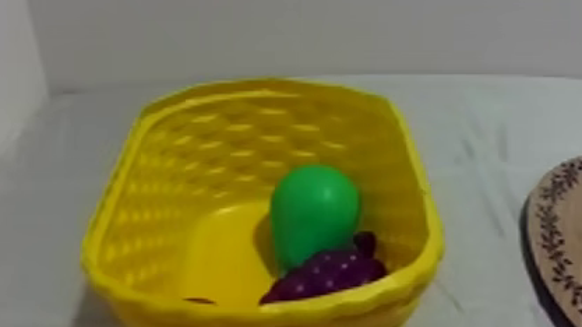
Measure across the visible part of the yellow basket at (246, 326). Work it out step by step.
Real size ~ 18.3 cm
Opposite edges: (86, 278), (429, 195)
Apparent size = sqrt((429 - 86)**2 + (278 - 195)**2) = 353 px
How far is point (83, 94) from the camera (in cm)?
65.9
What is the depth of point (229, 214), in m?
0.435
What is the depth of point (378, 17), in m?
0.608
